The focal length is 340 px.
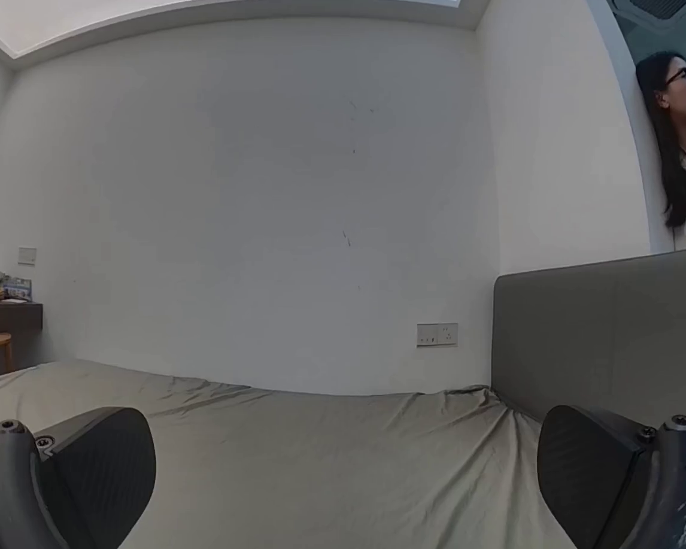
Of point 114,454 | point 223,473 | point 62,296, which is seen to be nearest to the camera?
point 114,454

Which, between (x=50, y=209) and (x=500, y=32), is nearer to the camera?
(x=500, y=32)

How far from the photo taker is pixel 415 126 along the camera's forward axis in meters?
1.442

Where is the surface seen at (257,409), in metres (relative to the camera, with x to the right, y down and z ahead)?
(-0.298, 0.478, 1.118)

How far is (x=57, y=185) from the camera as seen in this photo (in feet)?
4.625

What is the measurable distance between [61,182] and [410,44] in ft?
6.713

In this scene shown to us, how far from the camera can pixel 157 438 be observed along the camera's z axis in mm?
785

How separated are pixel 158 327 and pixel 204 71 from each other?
4.227ft

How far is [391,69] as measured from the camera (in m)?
1.460

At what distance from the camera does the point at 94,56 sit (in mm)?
1462

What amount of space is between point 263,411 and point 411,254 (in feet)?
2.792

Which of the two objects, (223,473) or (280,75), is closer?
(223,473)

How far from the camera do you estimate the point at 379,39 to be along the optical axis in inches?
57.90

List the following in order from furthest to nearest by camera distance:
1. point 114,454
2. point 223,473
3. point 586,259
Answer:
point 586,259 → point 223,473 → point 114,454

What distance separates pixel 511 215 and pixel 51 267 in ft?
7.503

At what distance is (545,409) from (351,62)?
5.540 ft

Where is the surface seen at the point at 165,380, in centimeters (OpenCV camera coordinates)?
(-75.5, 46.5, 129.4)

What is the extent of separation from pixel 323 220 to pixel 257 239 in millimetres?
292

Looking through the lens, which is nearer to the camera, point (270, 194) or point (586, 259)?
point (586, 259)

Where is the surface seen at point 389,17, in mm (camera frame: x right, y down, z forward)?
(246, -1375, 1463)

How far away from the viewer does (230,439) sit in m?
0.869

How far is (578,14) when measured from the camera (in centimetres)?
66.4

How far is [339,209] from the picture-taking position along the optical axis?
1.420 m
